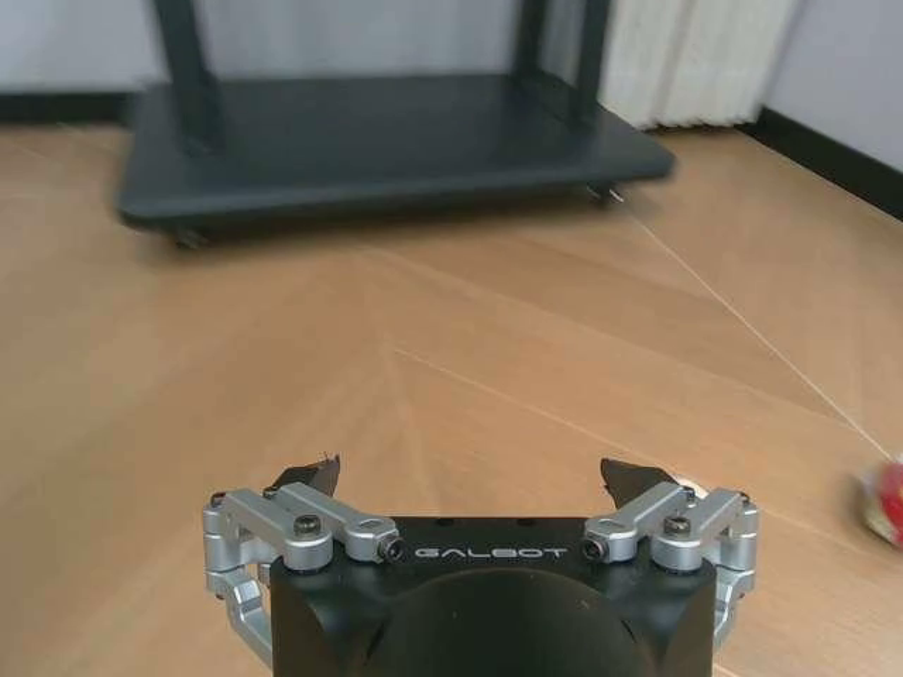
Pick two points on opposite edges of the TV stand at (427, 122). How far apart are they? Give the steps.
Actual span: about 68.5 cm
Edges: (134, 122), (625, 122)
Span in the image = 625 - 134 = 491 px
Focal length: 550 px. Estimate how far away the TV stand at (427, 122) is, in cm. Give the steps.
Distance = focal length * actual span / span in the image = 550 * 68.5 / 491 = 76.7 cm
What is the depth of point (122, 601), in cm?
34.9
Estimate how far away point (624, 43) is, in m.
0.905
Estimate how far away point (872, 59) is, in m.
0.878
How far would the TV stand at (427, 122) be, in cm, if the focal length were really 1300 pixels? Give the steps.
Distance = focal length * actual span / span in the image = 1300 * 68.5 / 491 = 181.4 cm
